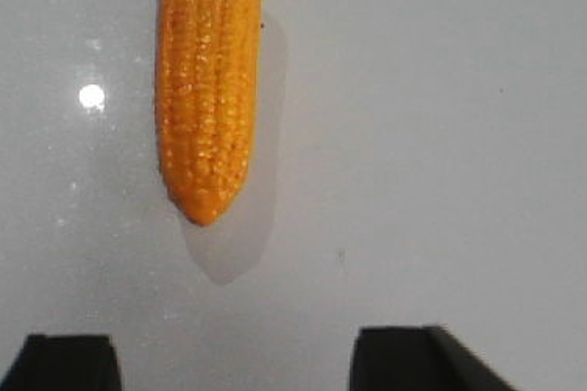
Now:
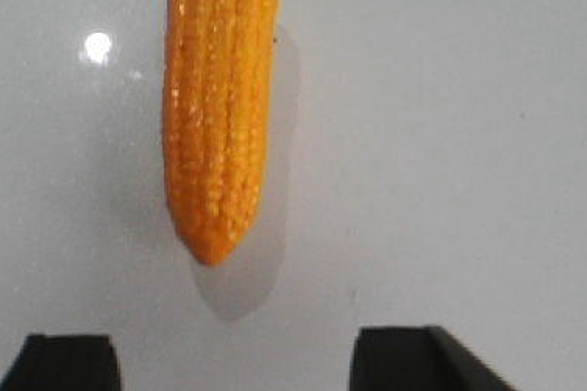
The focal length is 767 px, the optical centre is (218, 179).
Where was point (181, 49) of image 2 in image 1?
[172, 24]
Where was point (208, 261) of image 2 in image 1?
[199, 220]
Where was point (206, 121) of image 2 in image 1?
[196, 87]
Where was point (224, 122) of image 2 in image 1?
[213, 88]
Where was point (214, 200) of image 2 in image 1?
[205, 160]
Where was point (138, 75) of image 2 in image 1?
[129, 57]
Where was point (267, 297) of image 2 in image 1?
[255, 261]
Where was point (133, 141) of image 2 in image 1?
[124, 117]
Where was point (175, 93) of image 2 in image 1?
[166, 63]
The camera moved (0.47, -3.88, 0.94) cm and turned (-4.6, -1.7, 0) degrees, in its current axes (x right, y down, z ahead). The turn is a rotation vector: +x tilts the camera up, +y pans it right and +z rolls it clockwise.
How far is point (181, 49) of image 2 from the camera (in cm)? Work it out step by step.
Same point in image 1: (172, 24)
Lens distortion: small
Without the rotation = (172, 24) rotated by (4.6, 1.7, 0) degrees = (194, -41)
Shift in y = -41 - 49 = -90 px
Pixels from centre = -41 - 179 = -220 px
Depth = (focal length * move down - pixels from centre * move ahead) / shift = (767 * (-3.88) - (-220) * 0.94) / (-90) = (-2975.96 - (-206.8)) / (-90) = -2769.16 / (-90) = 30.8 cm
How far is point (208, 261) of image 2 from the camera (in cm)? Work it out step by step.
Same point in image 1: (199, 220)
Lens distortion: small
Without the rotation = (199, 220) rotated by (4.6, 1.7, 0) degrees = (222, 158)
Shift in y = 158 - 261 = -103 px
Pixels from centre = 158 - 179 = -21 px
Depth = (focal length * move down - pixels from centre * move ahead) / shift = (767 * (-3.88) - (-21) * 0.94) / (-103) = (-2975.96 - (-19.74)) / (-103) = -2956.22 / (-103) = 28.7 cm
